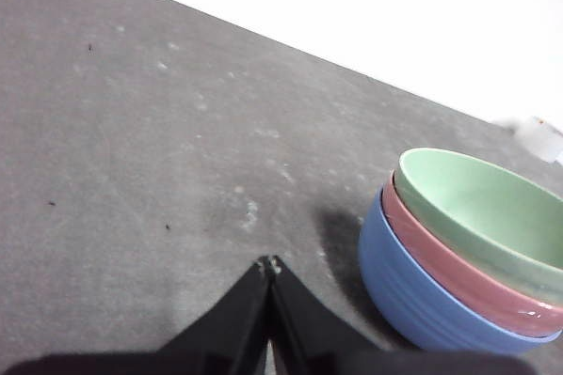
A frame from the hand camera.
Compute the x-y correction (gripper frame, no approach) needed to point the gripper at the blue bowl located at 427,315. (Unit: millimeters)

Right 98 mm, down 97 mm

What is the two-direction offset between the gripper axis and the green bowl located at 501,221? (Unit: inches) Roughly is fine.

Right 8 in, down 3 in

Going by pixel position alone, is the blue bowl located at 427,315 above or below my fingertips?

Below

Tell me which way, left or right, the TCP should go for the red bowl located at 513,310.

Right

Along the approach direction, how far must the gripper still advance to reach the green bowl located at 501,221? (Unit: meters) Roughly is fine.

0.21 m

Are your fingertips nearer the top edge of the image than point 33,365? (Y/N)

Y

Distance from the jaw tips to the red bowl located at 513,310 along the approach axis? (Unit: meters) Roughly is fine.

0.09 m

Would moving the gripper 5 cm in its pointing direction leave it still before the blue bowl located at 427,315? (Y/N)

Y

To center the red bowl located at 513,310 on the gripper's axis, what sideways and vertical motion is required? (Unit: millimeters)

Right 138 mm, down 80 mm

